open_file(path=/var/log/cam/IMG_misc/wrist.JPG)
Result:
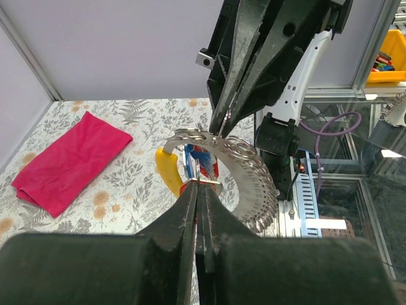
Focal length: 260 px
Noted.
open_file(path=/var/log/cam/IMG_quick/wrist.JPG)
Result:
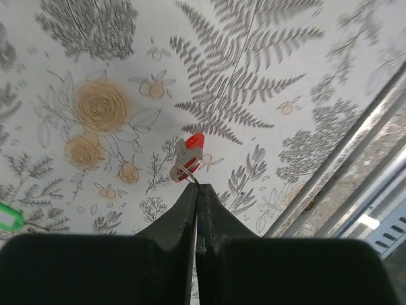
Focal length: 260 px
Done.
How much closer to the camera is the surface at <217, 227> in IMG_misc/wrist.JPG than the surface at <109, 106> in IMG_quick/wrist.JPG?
110 mm
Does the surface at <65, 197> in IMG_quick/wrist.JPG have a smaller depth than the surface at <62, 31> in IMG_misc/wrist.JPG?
yes
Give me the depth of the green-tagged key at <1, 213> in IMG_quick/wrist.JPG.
about 219 mm
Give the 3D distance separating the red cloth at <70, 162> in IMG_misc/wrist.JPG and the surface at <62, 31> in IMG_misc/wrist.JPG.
about 403 mm
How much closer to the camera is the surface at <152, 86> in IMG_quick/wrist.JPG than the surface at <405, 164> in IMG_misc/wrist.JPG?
413 mm
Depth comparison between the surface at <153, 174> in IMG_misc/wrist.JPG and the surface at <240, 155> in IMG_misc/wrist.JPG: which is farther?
the surface at <153, 174> in IMG_misc/wrist.JPG
